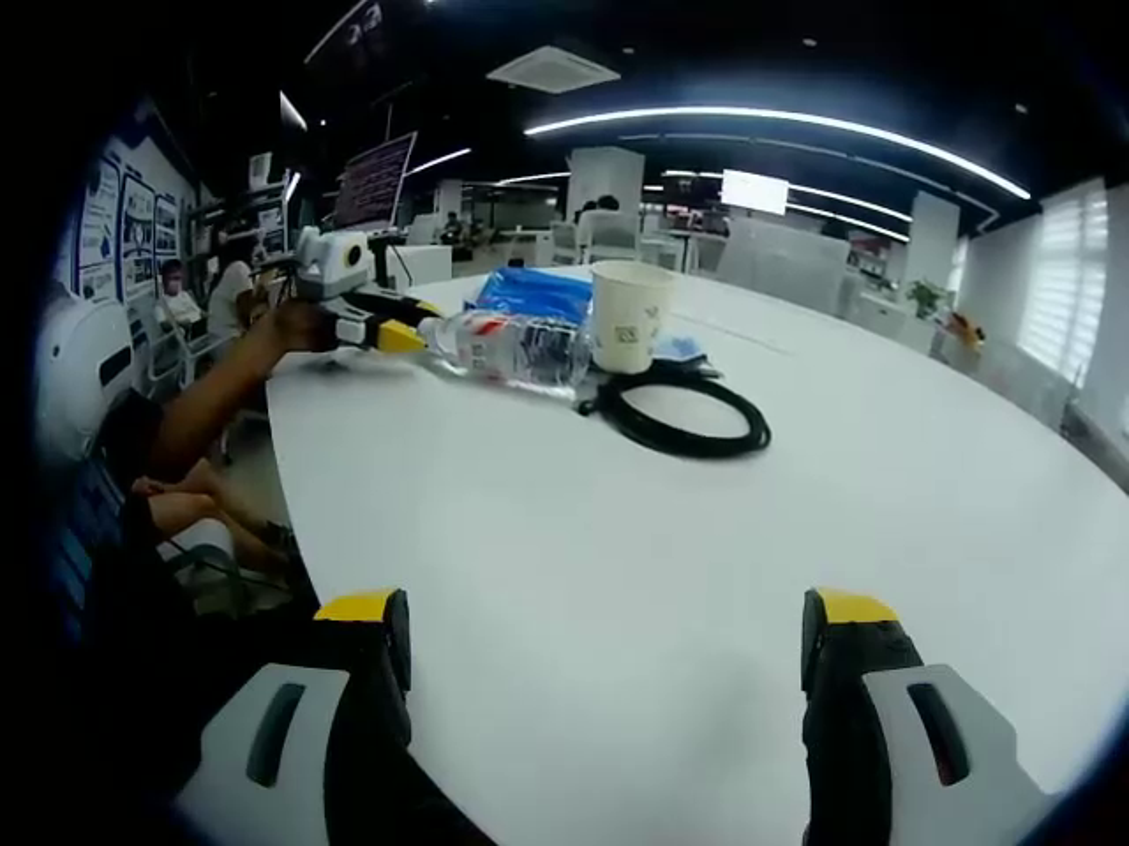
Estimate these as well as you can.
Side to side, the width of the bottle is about 5.6 cm.
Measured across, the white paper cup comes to 5.7 cm.
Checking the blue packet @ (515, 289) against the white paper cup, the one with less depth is the white paper cup.
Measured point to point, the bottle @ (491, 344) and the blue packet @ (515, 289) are 11.0 cm apart.
